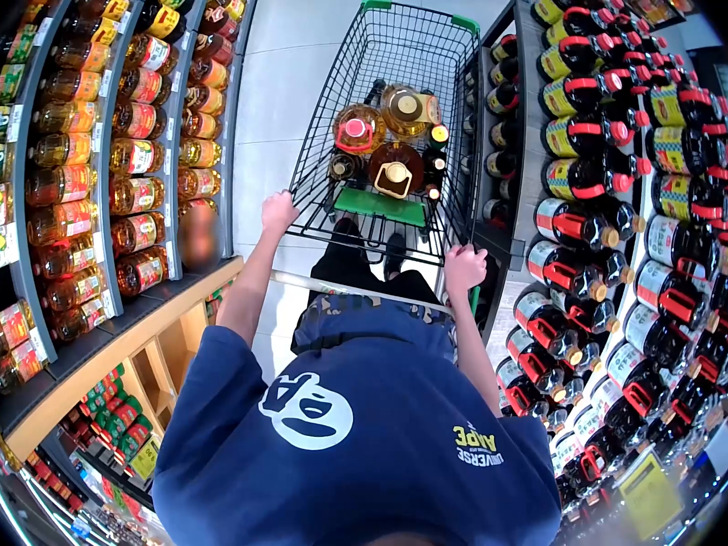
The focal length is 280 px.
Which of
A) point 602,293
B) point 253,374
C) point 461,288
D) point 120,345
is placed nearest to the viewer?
point 253,374

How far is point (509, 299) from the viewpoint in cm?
67.1

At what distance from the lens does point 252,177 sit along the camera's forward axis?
1.41 m

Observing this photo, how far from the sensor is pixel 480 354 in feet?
1.64

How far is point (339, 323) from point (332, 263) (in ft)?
1.13

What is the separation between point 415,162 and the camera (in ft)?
2.54

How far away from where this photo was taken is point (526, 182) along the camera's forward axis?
0.57m

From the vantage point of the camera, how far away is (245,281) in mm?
424

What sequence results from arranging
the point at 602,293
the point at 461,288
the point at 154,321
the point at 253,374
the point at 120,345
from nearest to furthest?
1. the point at 253,374
2. the point at 602,293
3. the point at 461,288
4. the point at 120,345
5. the point at 154,321

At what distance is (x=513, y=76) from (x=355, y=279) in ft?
2.85

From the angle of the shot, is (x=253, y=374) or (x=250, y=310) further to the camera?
(x=250, y=310)

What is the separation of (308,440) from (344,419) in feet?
0.15

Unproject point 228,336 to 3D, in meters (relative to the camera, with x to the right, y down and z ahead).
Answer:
(-0.157, 0.074, 0.294)

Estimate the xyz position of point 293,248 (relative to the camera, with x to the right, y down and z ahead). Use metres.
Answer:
(-0.444, -0.151, 1.724)

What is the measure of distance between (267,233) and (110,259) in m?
0.66

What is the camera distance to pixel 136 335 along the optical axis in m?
0.74

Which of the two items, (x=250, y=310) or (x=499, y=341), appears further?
(x=499, y=341)

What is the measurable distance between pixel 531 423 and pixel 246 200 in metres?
1.58

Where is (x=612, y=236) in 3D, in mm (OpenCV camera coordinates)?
(445, -65, 350)

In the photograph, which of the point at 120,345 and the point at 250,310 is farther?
the point at 120,345

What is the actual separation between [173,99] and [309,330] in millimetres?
1144

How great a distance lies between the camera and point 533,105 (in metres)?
0.51

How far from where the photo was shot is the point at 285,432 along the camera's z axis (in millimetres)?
211
